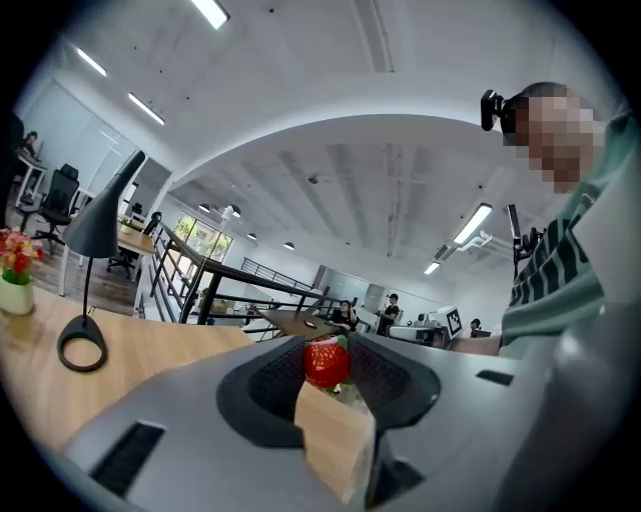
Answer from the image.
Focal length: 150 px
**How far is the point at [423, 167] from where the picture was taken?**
around 203 cm

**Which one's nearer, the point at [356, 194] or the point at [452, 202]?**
the point at [452, 202]

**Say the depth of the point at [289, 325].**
around 130 cm

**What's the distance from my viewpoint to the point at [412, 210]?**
around 313 cm

